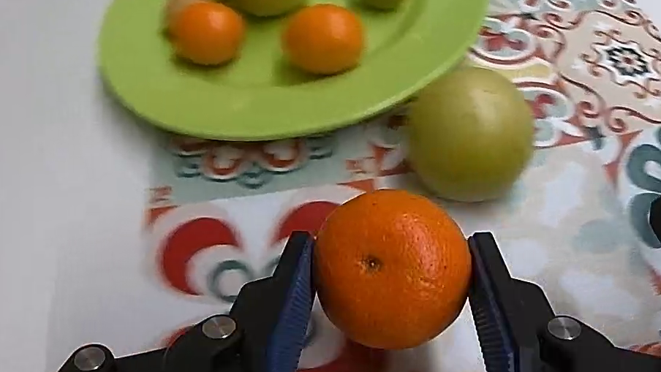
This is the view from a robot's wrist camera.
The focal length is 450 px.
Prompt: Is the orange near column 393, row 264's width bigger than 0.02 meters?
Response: yes

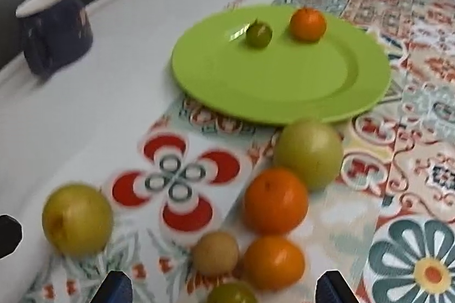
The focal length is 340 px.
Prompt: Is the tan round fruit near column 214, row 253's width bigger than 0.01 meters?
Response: yes

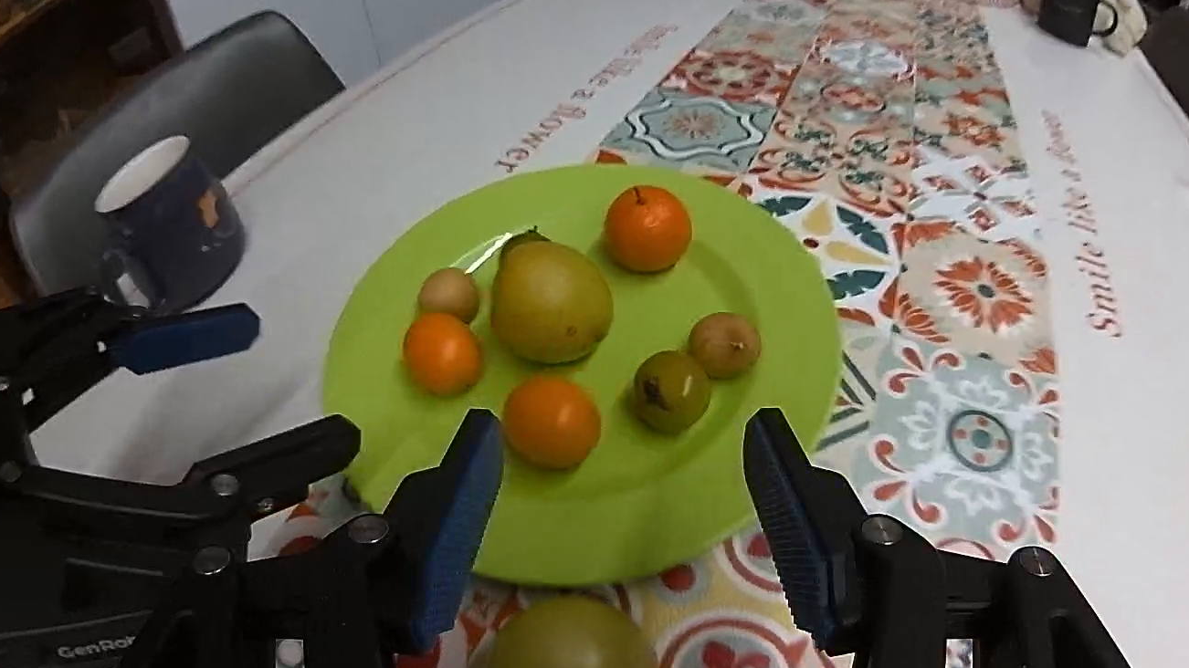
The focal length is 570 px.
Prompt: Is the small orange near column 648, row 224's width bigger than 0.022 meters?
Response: yes

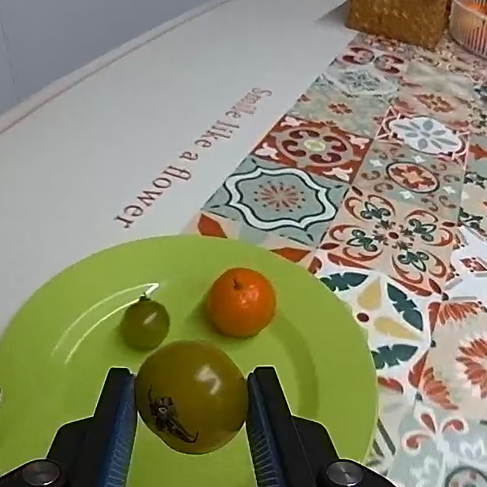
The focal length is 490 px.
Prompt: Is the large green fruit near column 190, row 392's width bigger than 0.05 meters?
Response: no

